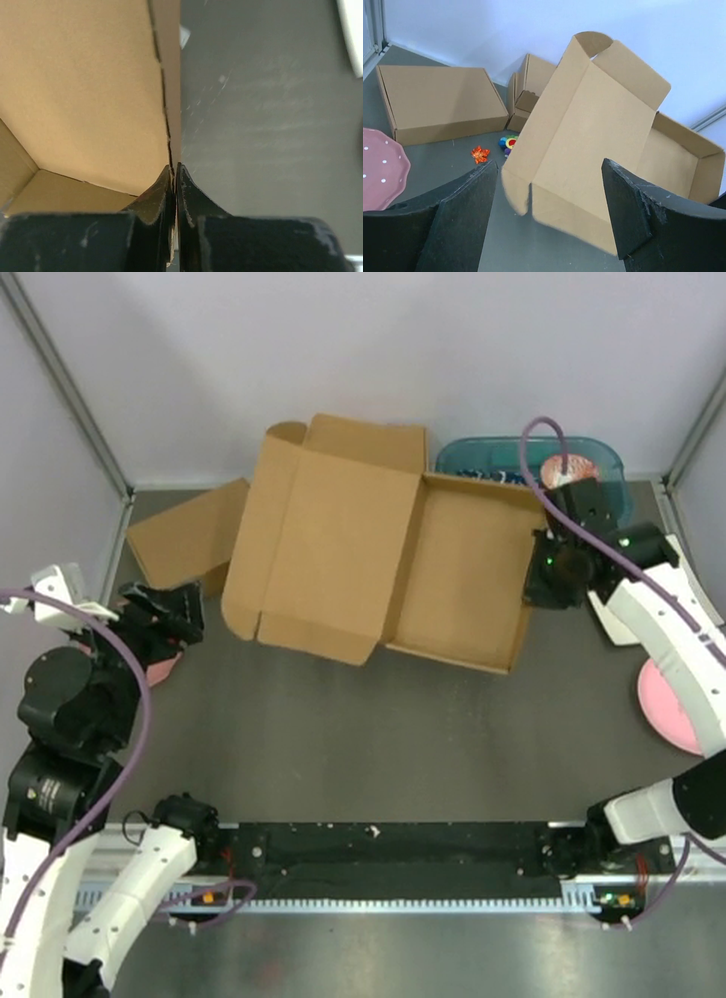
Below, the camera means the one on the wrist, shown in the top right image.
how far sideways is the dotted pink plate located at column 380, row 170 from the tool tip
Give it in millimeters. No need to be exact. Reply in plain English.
Seen from the wrist camera, the dotted pink plate located at column 380, row 170 is offset from the fingertips by 327 mm to the left.
